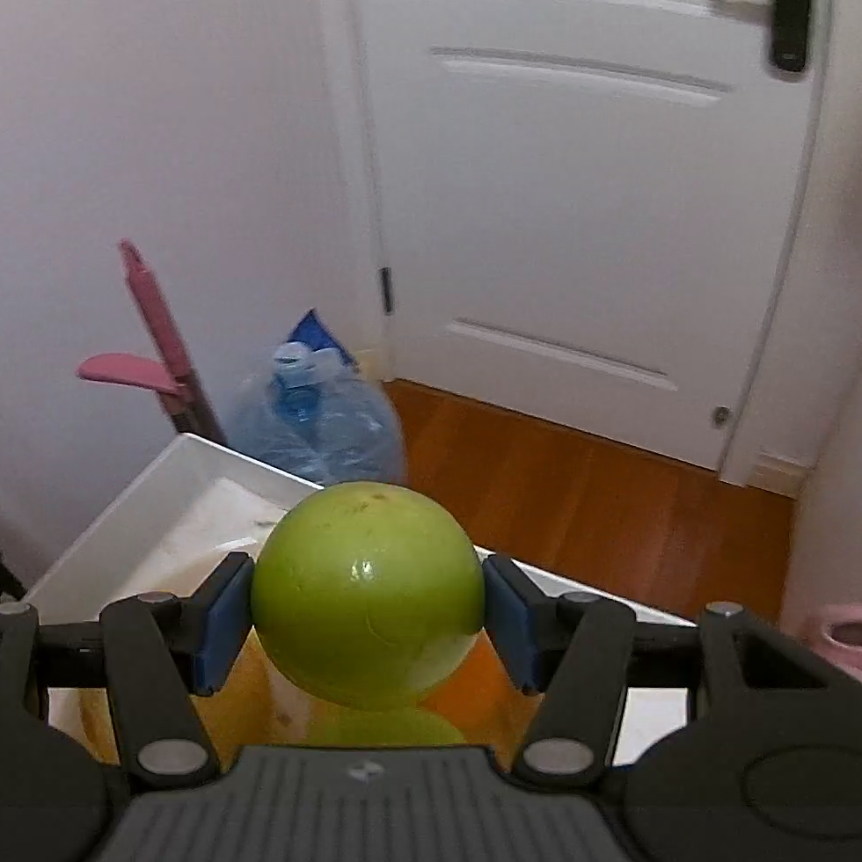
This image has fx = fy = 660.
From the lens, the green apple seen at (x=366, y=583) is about 115 millimeters away.
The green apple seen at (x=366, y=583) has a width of 45 millimeters.
